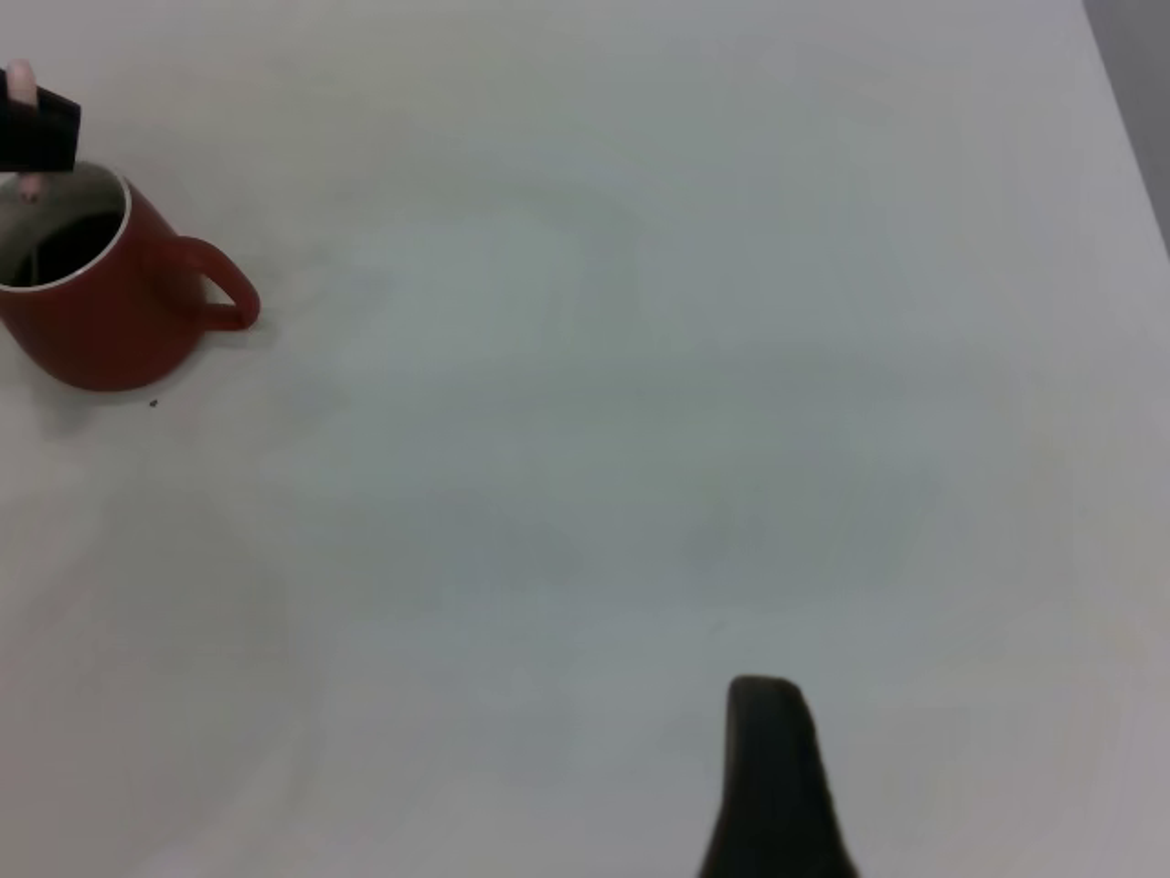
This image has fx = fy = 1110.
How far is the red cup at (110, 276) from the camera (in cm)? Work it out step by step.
Physical span ≈ 10.0 cm
Edge pixels: (43, 367), (158, 212)
Span in the image = √((158 − 43)² + (367 − 212)²) = 193 px
Distance = focal length × physical span / span in the image = 1110 × 10.0 / 193 = 57.5 cm
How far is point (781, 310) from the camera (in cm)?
59.2
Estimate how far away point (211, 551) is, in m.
0.538
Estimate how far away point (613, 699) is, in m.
0.490
